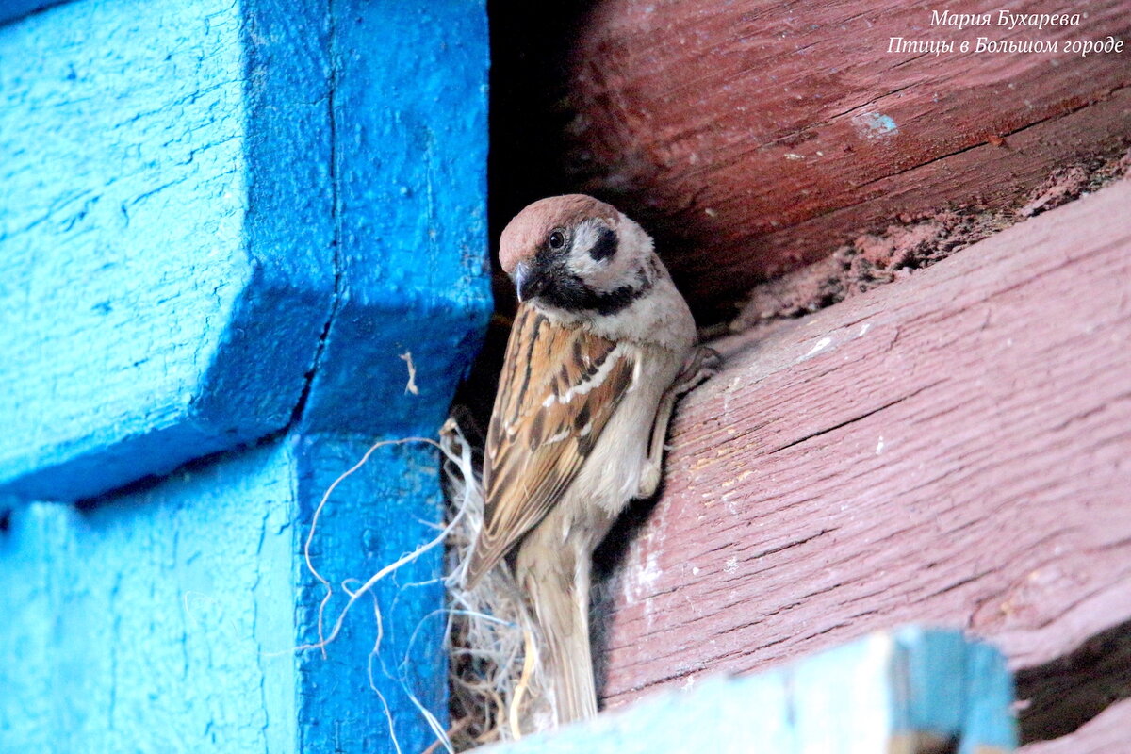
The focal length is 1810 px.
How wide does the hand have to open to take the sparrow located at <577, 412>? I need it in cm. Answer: 4 cm
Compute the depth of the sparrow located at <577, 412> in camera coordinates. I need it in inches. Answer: 17 in
